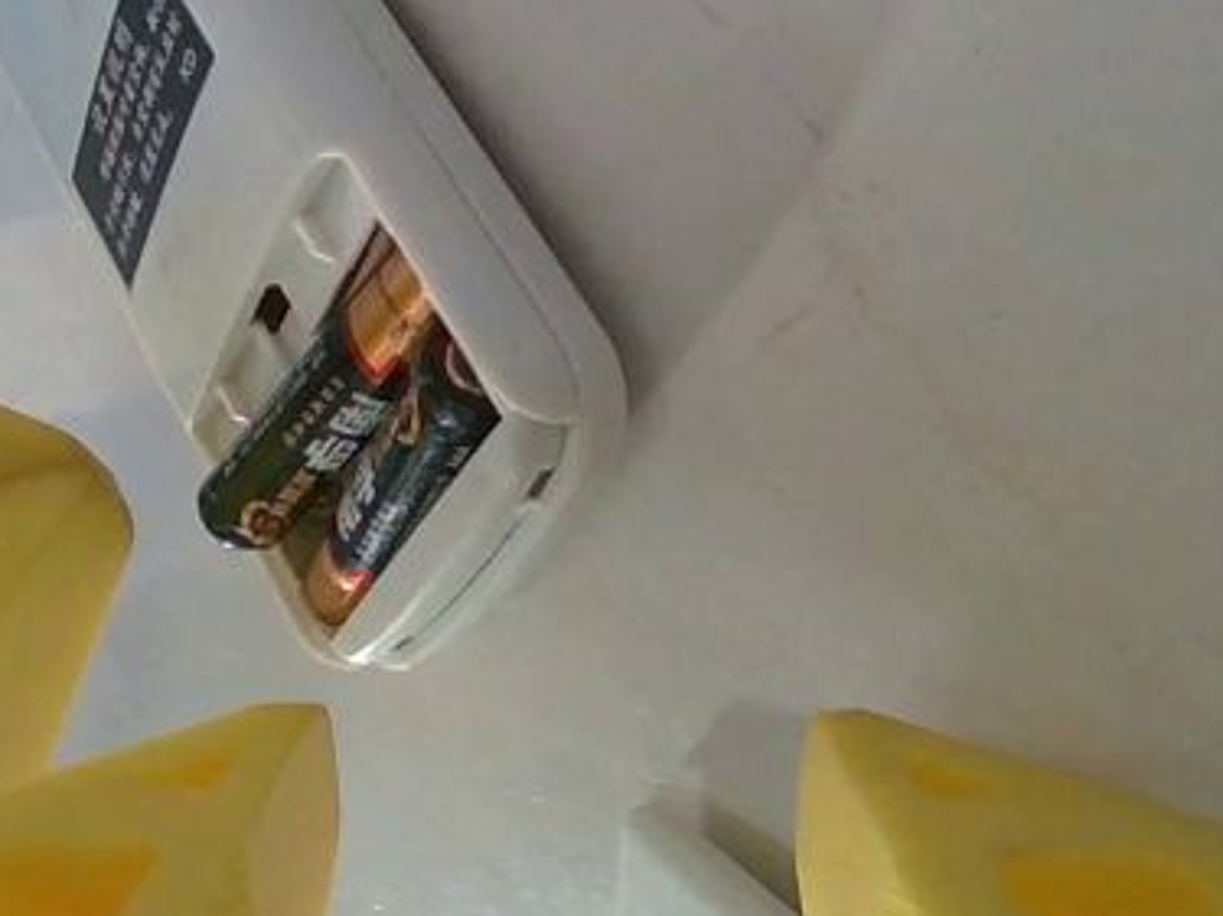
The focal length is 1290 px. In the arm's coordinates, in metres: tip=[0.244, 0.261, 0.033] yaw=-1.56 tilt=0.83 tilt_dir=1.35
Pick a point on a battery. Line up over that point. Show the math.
Battery: at (331, 405)
Where the gripper would land: (768, 650)
Error right in the picture ~ -0.039 m
Error up in the picture ~ 0.015 m
Picture right, in the arm's axes = (cos(yaw), sin(yaw)) = (cos(-1.56), sin(-1.56)) = (0.011, -1.000)
Picture up, in the arm's axes = (-sin(yaw), cos(yaw)) = (1.000, 0.011)
Move = error right * picture right + error up * picture up = -0.039 * (0.011, -1.000) + 0.015 * (1.000, 0.011) = (0.015, 0.039) m
New position = tip + move = (0.244, 0.261) + (0.015, 0.039) = (0.259, 0.300) m
Length of the move = sqrt(0.015**2 + 0.039**2) = 0.042 m
Lined up before moving (within 0.02 m)? 0.042 >= 0.02, so no
